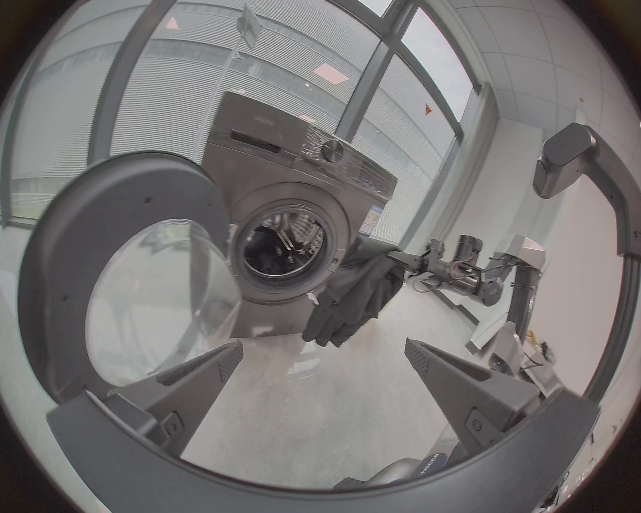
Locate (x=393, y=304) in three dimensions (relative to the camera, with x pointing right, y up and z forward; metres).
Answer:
(0.681, -0.449, 1.506)

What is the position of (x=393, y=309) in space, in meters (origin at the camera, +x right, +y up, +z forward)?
(0.647, -0.470, 1.431)

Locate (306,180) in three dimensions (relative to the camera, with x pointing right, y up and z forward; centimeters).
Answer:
(-3.5, 19.8, 43.0)

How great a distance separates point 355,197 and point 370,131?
39.91 inches

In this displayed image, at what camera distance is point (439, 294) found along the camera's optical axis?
2.16m

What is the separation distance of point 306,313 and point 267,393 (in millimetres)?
372

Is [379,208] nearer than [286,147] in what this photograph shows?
No

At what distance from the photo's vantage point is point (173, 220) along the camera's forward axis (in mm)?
188

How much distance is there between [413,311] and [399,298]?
0.641ft

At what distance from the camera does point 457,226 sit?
6.672 ft

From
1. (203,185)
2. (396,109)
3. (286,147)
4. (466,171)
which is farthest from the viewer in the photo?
(466,171)

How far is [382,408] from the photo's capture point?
2.000ft

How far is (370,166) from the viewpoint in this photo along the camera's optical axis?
0.48 m

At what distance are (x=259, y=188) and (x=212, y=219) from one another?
0.16m

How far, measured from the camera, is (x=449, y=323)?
1637mm

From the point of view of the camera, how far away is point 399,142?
50.58 inches

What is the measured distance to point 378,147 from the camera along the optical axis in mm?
1237

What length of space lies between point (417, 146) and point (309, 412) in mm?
2150

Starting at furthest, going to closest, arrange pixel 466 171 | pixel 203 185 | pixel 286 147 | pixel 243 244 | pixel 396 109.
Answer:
pixel 466 171
pixel 396 109
pixel 243 244
pixel 286 147
pixel 203 185

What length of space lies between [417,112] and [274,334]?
2.05m

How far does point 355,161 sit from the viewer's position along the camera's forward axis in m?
0.45

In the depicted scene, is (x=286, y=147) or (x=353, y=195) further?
(x=353, y=195)

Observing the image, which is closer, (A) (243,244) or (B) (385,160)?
(A) (243,244)
